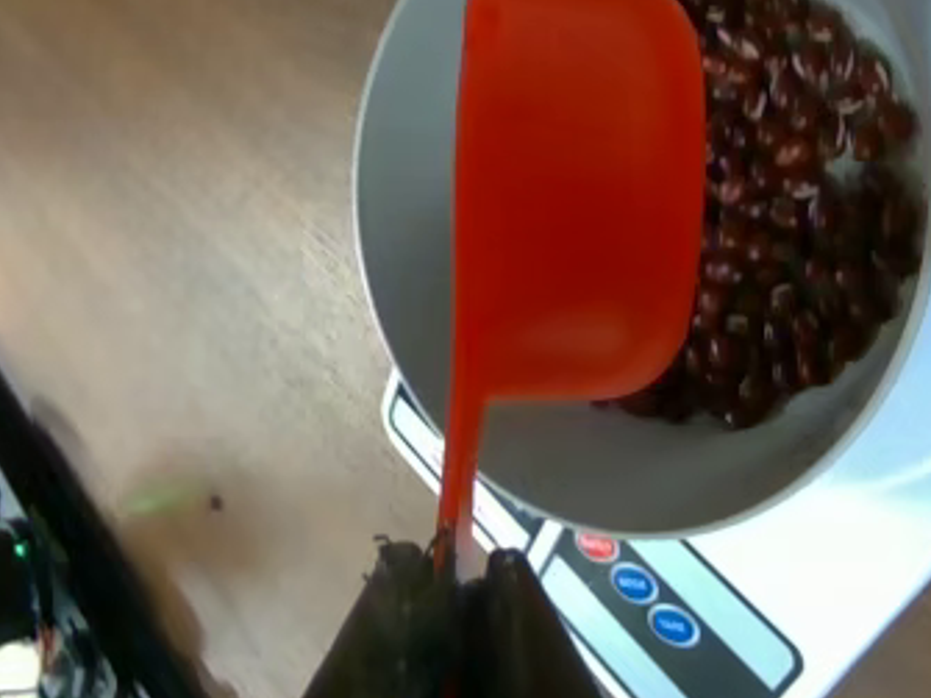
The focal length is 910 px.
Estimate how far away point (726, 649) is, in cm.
22.0
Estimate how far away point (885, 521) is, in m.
0.188
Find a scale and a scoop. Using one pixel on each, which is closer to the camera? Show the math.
Scale: pixel (721, 621), depth: about 21.9 cm
Scoop: pixel (579, 145), depth: about 10.0 cm
Depths: 10.0 < 21.9
Answer: scoop
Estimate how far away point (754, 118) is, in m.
0.176
